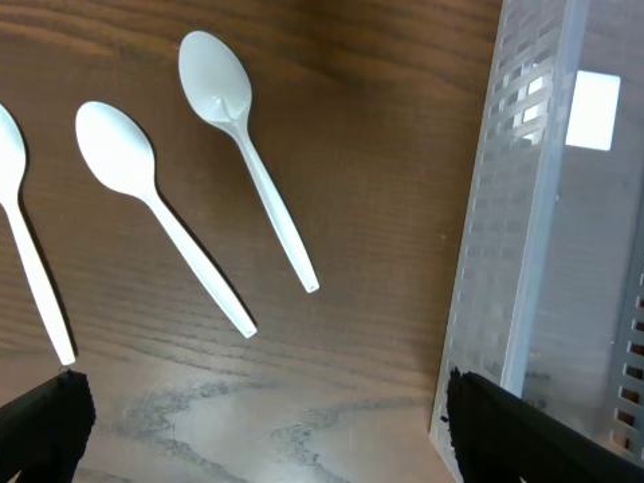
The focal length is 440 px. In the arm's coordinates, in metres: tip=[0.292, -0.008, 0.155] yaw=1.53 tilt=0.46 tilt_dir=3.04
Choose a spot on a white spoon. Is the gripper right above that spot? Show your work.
White spoon: pixel (215, 81)
Where the gripper would land: (254, 299)
Error right in the picture ~ -0.024 m
Error up in the picture ~ 0.128 m
Picture right, in the arm's axes = (cos(yaw), sin(yaw)) = (cos(1.53), sin(1.53)) = (0.041, 0.999)
Picture up, in the arm's axes = (-sin(yaw), cos(yaw)) = (-0.999, 0.041)
Move = error right * picture right + error up * picture up = -0.024 * (0.041, 0.999) + 0.128 * (-0.999, 0.041) = (-0.129, -0.019) m
New position = tip + move = (0.292, -0.008) + (-0.129, -0.019) = (0.163, -0.027) m
Length of the move = sqrt((-0.129)**2 + (-0.019)**2) = 0.130 m
Lined up (within 0.02 m)? 0.130 >= 0.02, so no
